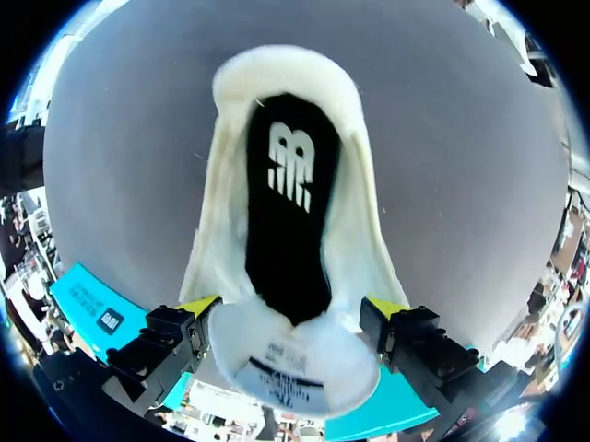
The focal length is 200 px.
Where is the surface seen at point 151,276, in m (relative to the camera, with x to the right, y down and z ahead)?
(-0.218, 0.079, 0.235)

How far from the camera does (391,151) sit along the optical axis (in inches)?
5.94

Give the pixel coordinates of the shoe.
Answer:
[355,231]

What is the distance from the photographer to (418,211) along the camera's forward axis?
0.169 m

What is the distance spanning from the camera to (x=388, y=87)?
0.419ft

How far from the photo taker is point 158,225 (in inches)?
7.81

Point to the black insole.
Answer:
[287, 212]

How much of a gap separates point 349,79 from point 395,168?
9.1cm

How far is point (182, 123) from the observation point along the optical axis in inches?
6.02

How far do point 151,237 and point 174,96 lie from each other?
175 millimetres

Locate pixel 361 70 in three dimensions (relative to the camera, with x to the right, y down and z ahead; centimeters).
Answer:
(6.1, -13.8, 12.4)

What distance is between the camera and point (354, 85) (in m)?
0.131

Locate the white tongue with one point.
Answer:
(295, 373)

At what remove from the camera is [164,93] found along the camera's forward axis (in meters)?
0.139

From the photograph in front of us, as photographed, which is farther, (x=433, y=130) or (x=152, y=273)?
(x=152, y=273)

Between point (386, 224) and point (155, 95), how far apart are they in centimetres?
28.8

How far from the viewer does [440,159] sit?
0.146m

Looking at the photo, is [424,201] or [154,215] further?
[154,215]

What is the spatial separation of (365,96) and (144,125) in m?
0.235
